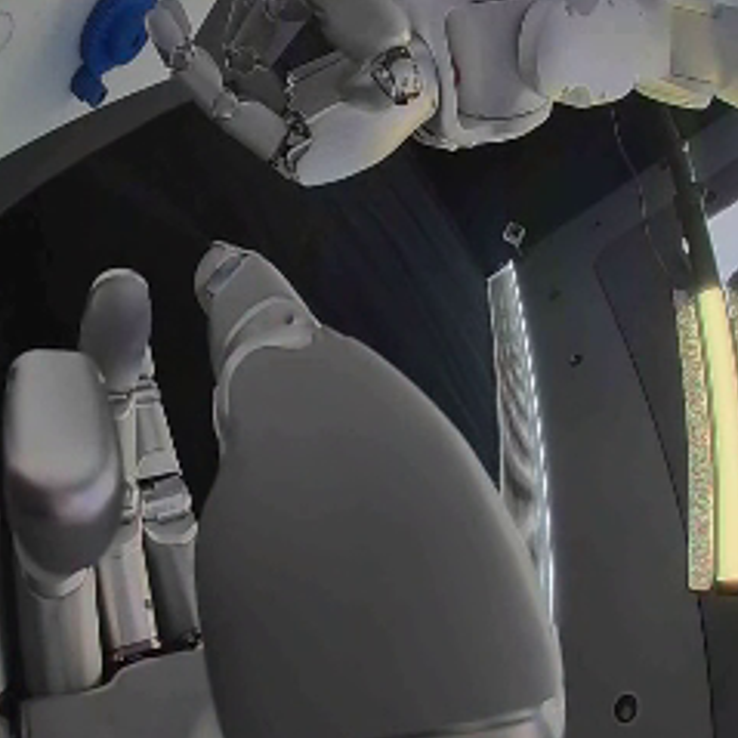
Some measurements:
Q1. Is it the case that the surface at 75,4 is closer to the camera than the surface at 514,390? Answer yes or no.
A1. Yes

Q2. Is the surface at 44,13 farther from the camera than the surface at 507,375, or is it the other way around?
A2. From the camera's viewpoint, the farther of the surface at 44,13 and the surface at 507,375 is the surface at 507,375.

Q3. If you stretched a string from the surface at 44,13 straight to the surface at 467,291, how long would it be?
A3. In the real scene, the surface at 44,13 and the surface at 467,291 are separated by 272 centimeters, point to point.

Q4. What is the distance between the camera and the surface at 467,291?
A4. From the viewpoint of this photo, the surface at 467,291 is 272 centimeters away.

